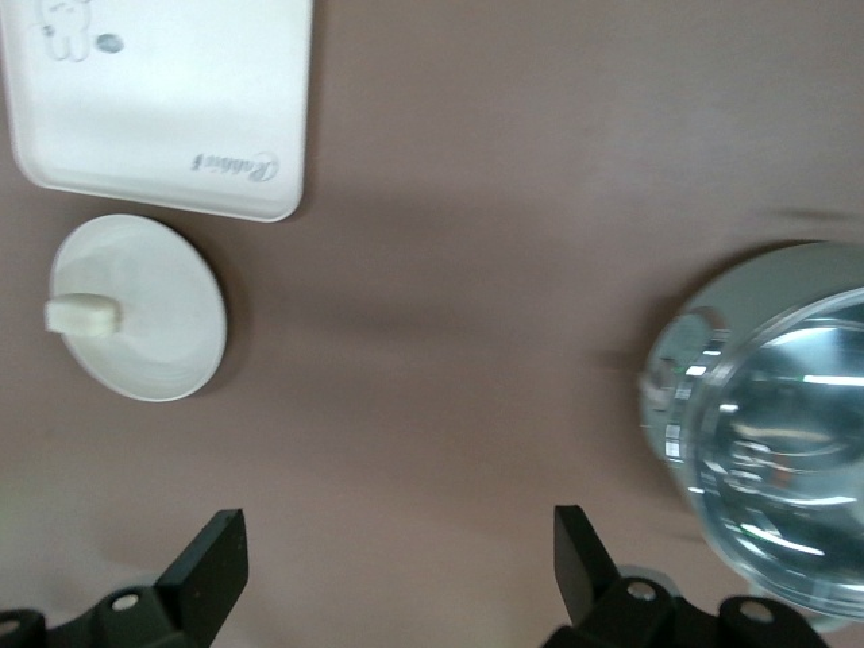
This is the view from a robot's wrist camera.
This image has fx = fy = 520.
Would the bun make it through a 3 inches-wide passage? (Y/N)
Y
what is distance of the bun to the camera
(in inches)
~20.8 inches
